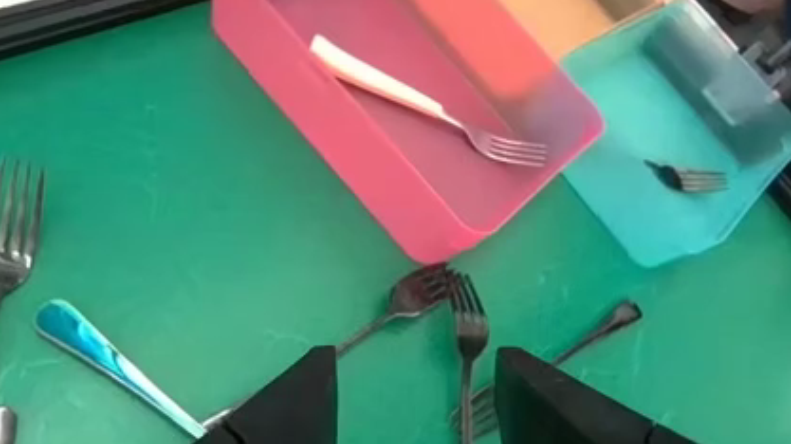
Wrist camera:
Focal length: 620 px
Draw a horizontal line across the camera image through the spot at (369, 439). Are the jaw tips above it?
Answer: Yes.
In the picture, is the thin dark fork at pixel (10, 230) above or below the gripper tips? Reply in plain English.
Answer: The thin dark fork at pixel (10, 230) appears above the gripper tips in the picture.
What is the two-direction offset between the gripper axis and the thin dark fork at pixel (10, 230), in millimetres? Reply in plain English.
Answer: It's 193 millimeters to the left and 35 millimeters down in the gripper's frame.
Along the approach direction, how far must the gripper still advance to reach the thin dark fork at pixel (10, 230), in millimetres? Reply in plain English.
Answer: That'd be 207 millimeters.
